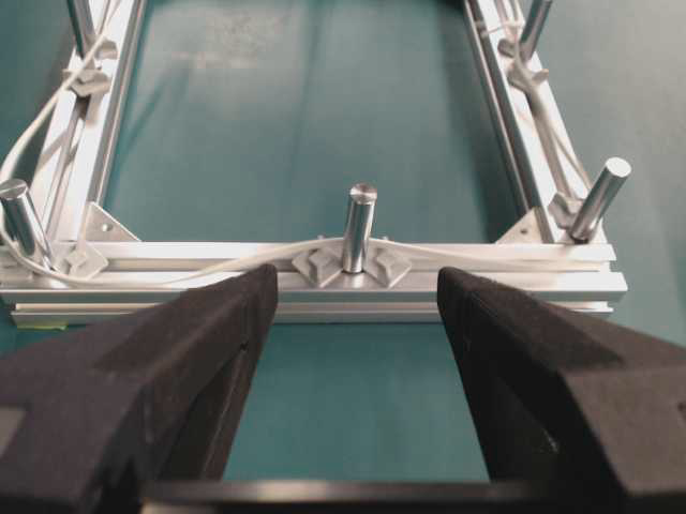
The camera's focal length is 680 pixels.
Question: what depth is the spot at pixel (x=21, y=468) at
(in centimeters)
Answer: 8.6 cm

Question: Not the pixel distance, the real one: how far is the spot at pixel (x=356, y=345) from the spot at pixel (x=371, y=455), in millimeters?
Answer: 58 mm

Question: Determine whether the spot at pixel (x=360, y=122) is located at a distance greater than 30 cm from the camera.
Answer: Yep

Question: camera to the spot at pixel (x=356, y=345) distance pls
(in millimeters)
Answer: 348 mm

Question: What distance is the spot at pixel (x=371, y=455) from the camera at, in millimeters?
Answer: 312 mm

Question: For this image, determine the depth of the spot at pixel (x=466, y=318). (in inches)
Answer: 5.3 in

